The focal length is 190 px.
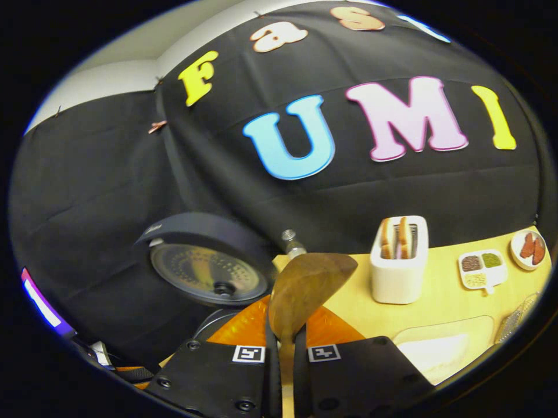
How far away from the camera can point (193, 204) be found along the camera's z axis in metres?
1.024

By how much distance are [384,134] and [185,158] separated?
939 mm

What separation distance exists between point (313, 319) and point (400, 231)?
0.330 meters

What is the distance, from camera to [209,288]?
1.089 ft

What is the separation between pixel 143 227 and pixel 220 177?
1.844ft

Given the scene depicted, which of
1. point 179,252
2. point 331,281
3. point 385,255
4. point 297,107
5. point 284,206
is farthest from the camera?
point 284,206

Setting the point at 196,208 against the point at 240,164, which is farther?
the point at 196,208

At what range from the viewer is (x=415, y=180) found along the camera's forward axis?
1.606 feet

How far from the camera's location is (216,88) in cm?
65.5

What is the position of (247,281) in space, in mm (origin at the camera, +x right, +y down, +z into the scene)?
(-54, 142, 297)

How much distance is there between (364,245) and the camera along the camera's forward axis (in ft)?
2.185

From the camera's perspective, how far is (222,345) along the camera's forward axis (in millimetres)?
65

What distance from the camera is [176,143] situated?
0.882 m

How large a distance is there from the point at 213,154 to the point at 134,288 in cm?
91.7

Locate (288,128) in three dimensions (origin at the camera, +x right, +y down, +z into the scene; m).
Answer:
(0.034, -0.345, 0.640)

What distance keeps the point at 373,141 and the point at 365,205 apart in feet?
0.807

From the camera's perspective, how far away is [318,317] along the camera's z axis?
3.83 inches

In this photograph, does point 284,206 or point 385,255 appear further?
point 284,206

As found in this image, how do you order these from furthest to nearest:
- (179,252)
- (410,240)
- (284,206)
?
1. (284,206)
2. (410,240)
3. (179,252)

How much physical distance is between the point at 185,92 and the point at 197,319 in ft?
5.115

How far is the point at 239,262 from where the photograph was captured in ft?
0.857

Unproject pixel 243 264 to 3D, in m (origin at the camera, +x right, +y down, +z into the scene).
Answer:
(-0.053, 0.093, 0.261)
